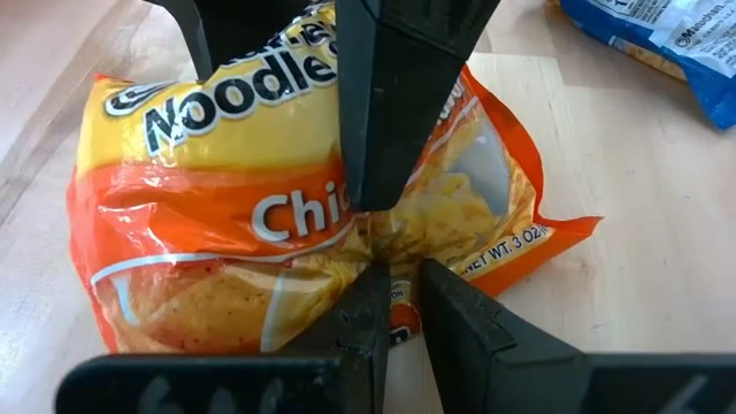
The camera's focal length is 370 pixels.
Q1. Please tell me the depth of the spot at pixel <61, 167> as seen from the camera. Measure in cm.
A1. About 13.8 centimetres

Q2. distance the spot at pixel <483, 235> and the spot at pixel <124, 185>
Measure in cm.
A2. About 8.9 centimetres

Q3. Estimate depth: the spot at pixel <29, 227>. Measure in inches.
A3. About 4.9 inches

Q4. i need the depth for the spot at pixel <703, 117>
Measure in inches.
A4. About 5.9 inches

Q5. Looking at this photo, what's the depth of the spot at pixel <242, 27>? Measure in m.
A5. About 0.109 metres

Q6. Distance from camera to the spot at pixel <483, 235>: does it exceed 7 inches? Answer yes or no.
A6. No

